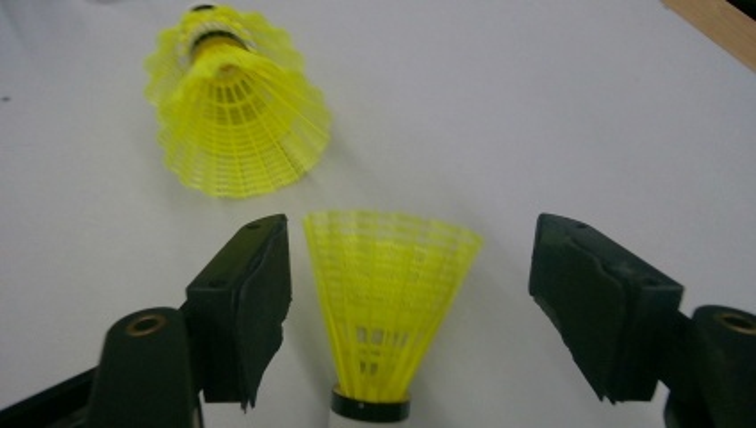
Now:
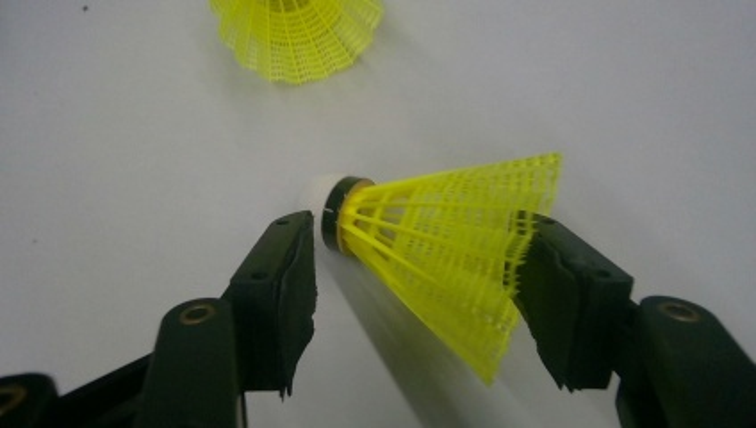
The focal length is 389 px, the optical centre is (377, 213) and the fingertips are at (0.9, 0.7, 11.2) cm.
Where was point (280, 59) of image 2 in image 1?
[226, 174]
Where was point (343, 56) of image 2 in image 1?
[289, 171]
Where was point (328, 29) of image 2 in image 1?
[275, 144]
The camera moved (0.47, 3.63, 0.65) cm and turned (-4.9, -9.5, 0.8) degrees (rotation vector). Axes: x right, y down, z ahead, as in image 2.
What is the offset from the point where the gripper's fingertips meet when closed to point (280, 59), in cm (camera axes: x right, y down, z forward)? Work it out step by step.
In image 1: (226, 174)
Lens distortion: small
With the camera's turn undone = (226, 174) rotated by (4.9, 9.5, -0.8) degrees = (294, 144)
Shift in y = 144 − 59 = 85 px
Pixels from centre = 144 − 213 = -69 px
Depth = (focal length × move down − pixels from centre × move ahead) ÷ shift = (389 × 3.63 − (-69) × 0.65) ÷ 85 = (1412.07 − (-44.85)) ÷ 85 = 1456.92 ÷ 85 = 17.1 cm
Right of the camera = (x − centre x) × depth ÷ focal length = (280 − 377) × 17.1 ÷ 389 = -4.3 cm
Down from the camera = (y − centre y) × depth ÷ focal length = (59 − 213) × 17.1 ÷ 389 = -6.8 cm
Offset = (right, down, depth) − fingertips = (-4.3, -6.8, 17.1) − (0.9, 0.7, 11.2) = (-5.2, -7.5, 5.9) cm
Between the fingers? no
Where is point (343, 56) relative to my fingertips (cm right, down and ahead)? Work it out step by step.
In image 1: (289, 171)
Lens distortion: small
With the camera's turn undone = (289, 171) rotated by (4.9, 9.5, -0.8) degrees = (353, 139)
Shift in y = 139 − 56 = 83 px
Pixels from centre = 139 − 213 = -74 px
Depth = (focal length × move down − pixels from centre × move ahead) ÷ shift = (389 × 3.63 − (-74) × 0.65) ÷ 83 = (1412.07 − (-48.1)) ÷ 83 = 1460.17 ÷ 83 = 17.6 cm
Right of the camera = (x − centre x) × depth ÷ focal length = (343 − 377) × 17.6 ÷ 389 = -1.5 cm
Down from the camera = (y − centre y) × depth ÷ focal length = (56 − 213) × 17.6 ÷ 389 = -7.1 cm
Offset = (right, down, depth) − fingertips = (-1.5, -7.1, 17.6) − (0.9, 0.7, 11.2) = (-2.4, -7.8, 6.4) cm
Between the fingers? no
